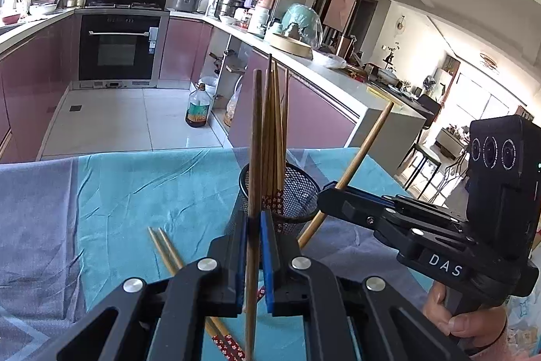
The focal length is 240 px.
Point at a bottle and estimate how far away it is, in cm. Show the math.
Location: (198, 99)
Edges: (194, 127), (203, 83)
Span in pixels = sqrt((203 - 194)^2 + (127 - 83)^2) = 45 px
True span: about 35.1 cm
Depth = focal length * true span / span in pixels = 240 * 35.1 / 45 = 187.2 cm
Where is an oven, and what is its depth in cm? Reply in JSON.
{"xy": [122, 42], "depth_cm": 177.6}
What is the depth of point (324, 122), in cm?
88.2
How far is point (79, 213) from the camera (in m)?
0.22
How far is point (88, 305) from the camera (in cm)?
14.9
